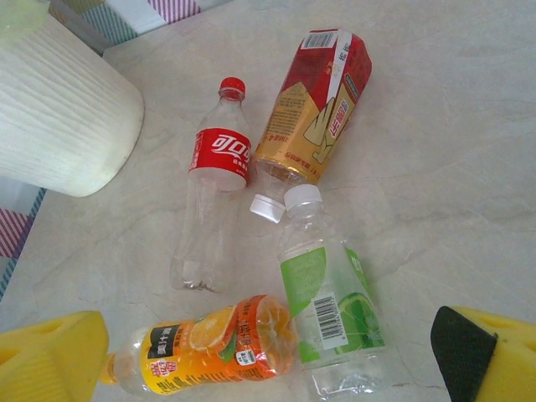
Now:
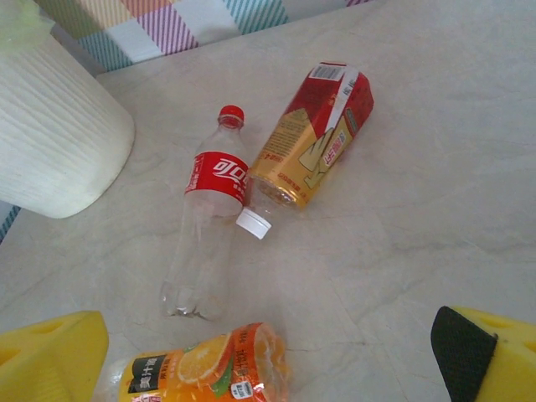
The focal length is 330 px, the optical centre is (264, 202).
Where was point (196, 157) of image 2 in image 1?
[197, 135]
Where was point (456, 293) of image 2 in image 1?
[458, 263]
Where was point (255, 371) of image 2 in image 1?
[257, 341]
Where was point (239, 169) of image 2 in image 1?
[238, 144]
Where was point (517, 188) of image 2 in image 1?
[528, 153]
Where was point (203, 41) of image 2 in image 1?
[206, 6]
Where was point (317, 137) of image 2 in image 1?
[320, 110]
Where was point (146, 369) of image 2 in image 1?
[162, 338]
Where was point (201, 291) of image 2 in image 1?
[209, 265]
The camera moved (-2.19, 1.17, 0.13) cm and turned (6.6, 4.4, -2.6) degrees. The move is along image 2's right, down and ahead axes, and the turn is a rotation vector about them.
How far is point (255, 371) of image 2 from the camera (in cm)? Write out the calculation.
In image 1: (257, 341)
Lens distortion: small
Corrected for the turn = (257, 341) rotated by (-6.6, -4.4, 2.6) degrees = (223, 388)
Shift in x = 223 − 255 = -32 px
Pixels from centre = 223 − 264 = -41 px
Depth = (focal length × move right − pixels from centre × move ahead) ÷ shift = (330 × (-2.19) − (-41) × 0.13) ÷ (-32) = (-722.7 − (-5.33)) ÷ (-32) = -717.37 ÷ (-32) = 22.4 cm
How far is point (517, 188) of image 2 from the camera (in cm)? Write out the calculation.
In image 1: (528, 153)
Lens distortion: small
Corrected for the turn = (528, 153) rotated by (-6.6, -4.4, 2.6) degrees = (488, 204)
Shift in x = 488 − 517 = -29 px
Pixels from centre = 488 − 264 = 224 px
Depth = (focal length × move right − pixels from centre × move ahead) ÷ shift = (330 × (-2.19) − 224 × 0.13) ÷ (-29) = (-722.7 − 29.12) ÷ (-29) = -751.82 ÷ (-29) = 25.9 cm
